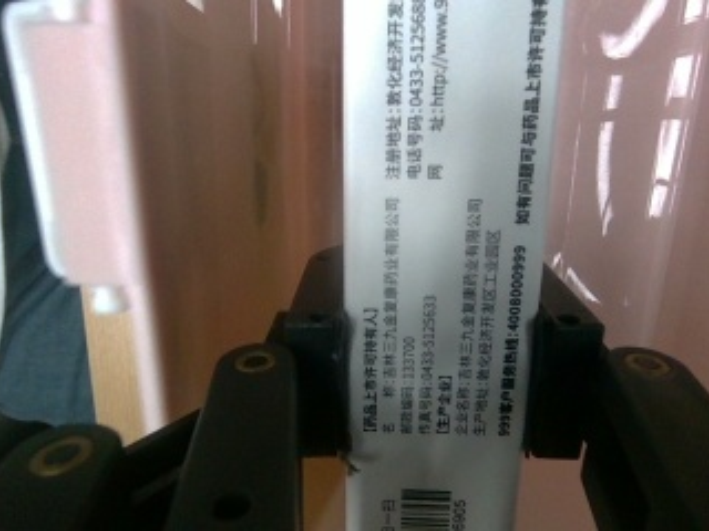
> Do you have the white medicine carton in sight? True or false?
true
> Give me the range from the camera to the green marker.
No green marker in view, so I can't say.
